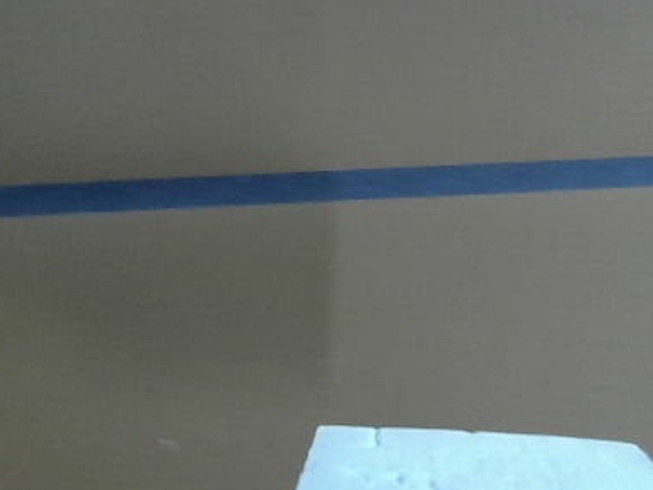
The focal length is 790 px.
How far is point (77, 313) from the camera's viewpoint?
255mm

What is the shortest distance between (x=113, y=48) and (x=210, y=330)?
9.1 cm

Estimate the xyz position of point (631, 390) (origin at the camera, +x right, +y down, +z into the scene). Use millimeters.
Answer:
(99, 47, 250)

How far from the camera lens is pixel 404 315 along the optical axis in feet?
0.82

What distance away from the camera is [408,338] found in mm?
252

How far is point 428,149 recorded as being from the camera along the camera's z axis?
0.25 m

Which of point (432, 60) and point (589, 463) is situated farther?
point (432, 60)

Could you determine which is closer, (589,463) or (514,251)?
(589,463)

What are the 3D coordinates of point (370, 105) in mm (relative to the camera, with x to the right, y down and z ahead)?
(14, -44, 249)

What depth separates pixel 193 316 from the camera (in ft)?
0.83

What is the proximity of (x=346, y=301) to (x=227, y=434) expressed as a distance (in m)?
0.06

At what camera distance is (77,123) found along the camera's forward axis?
25.2cm

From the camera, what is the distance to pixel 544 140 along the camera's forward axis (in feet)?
0.81

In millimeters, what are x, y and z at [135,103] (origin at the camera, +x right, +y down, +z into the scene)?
(-58, -43, 251)

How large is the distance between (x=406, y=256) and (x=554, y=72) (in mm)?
75

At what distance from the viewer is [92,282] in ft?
0.83

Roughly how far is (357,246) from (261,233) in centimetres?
3.0

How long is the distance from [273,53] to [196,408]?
0.372 feet

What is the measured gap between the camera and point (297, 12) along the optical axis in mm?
248

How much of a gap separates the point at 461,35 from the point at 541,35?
0.084 feet

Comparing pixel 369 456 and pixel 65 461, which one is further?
pixel 65 461
